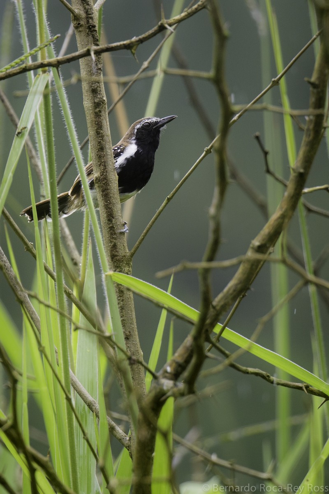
[request] Tell me the distance between the camera and the green grass blade located at x=157, y=343.
1: 27.7 cm 2: 51.7 cm
[reply] 2
